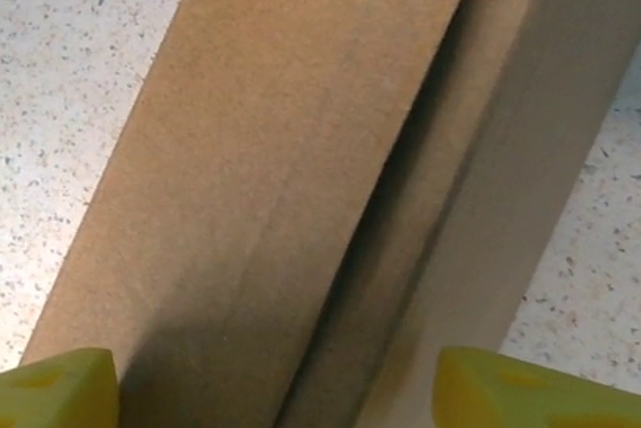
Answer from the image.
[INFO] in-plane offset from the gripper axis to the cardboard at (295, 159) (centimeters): right 0.3 / up 3.1
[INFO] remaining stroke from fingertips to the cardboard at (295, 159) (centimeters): 1.2
